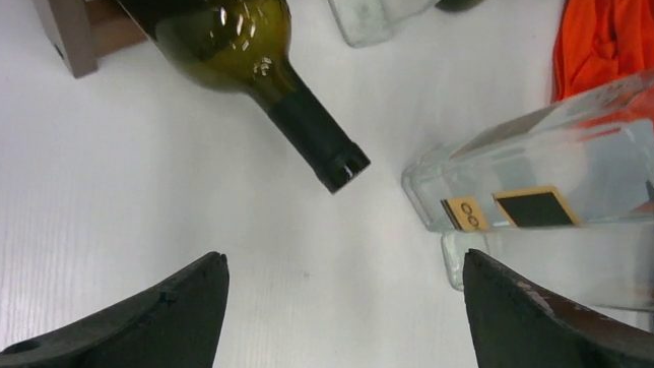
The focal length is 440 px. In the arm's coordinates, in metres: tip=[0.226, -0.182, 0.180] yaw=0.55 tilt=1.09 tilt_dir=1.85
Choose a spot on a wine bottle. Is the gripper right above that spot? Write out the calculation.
Wine bottle: at (207, 7)
Going straight down, the gripper lands at: (234, 266)
Error right in the picture ≈ -0.038 m
Error up in the picture ≈ 0.128 m
Picture right, in the arm's axes = (cos(yaw), sin(yaw)) = (cos(0.55), sin(0.55)) = (0.853, 0.523)
Picture up, in the arm's axes = (-sin(yaw), cos(yaw)) = (-0.523, 0.853)
Move = error right × picture right + error up × picture up = -0.038 × (0.853, 0.523) + 0.128 × (-0.523, 0.853) = (-0.099, 0.089) m
Target = tip + move = (0.226, -0.182) + (-0.099, 0.089) = (0.127, -0.093) m
Length of the move = √((-0.099)² + 0.089²) = 0.133 m
Lined up (within 0.02 m)? 0.133 ≥ 0.02, so no
